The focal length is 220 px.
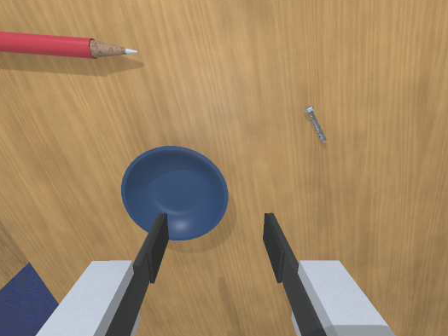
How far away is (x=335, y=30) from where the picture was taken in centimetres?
15.7

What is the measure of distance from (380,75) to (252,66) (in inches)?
3.71

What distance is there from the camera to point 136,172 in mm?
176

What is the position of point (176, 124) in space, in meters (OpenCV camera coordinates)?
(-0.038, -0.034, 0.177)

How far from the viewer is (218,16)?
15.2 cm

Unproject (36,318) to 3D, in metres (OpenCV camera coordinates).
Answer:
(-1.216, 0.976, 1.382)

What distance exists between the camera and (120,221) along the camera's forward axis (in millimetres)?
208

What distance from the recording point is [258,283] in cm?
24.0

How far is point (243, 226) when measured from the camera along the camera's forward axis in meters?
0.213

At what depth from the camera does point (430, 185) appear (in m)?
0.203

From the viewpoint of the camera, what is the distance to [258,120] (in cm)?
17.7

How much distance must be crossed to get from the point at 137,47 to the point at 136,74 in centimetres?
1.7

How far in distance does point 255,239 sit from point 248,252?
17 mm

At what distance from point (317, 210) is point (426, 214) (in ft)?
0.336

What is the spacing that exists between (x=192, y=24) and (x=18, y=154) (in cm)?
17.7

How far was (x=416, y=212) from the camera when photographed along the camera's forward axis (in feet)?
0.696

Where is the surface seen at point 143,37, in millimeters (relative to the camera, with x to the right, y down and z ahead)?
(-56, -90, 155)
